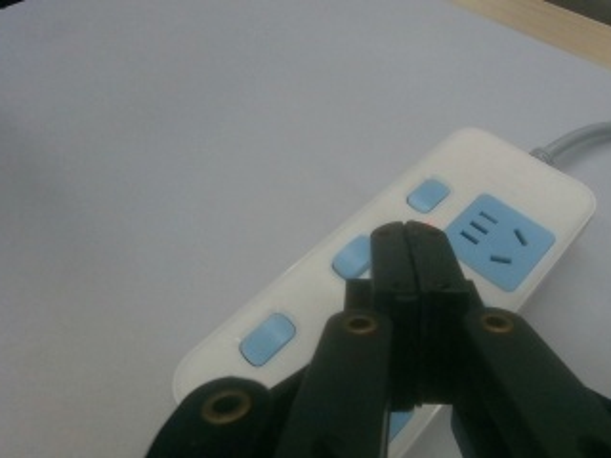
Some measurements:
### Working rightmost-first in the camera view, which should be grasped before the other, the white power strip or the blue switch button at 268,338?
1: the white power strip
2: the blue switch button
1

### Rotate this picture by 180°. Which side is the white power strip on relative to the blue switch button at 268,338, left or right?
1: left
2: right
1

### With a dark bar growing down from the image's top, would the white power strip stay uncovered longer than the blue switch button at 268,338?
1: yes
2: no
2

